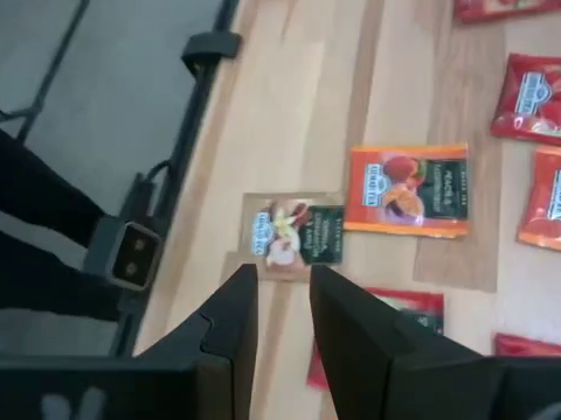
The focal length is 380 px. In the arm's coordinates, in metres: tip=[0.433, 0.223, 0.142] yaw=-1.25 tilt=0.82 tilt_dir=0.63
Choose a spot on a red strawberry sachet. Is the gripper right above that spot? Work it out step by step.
Red strawberry sachet: at (559, 104)
Going straight down, the gripper lands at: (339, 331)
Gap right in the picture ≈ 0.153 m
Gap up in the picture ≈ 0.135 m
Picture right, in the arm's axes = (cos(yaw), sin(yaw)) = (cos(-1.25), sin(-1.25)) = (0.315, -0.949)
Picture up, in the arm's axes = (-sin(yaw), cos(yaw)) = (0.949, 0.315)
Move = gap right × picture right + gap up × picture up = 0.153 × (0.315, -0.949) + 0.135 × (0.949, 0.315) = (0.176, -0.103) m
Goal = tip + move = (0.433, 0.223) + (0.176, -0.103) = (0.609, 0.120) m
Distance to move = √(0.176² + (-0.103)²) = 0.204 m
Lined up (within 0.02 m)? 0.204 ≥ 0.02, so no
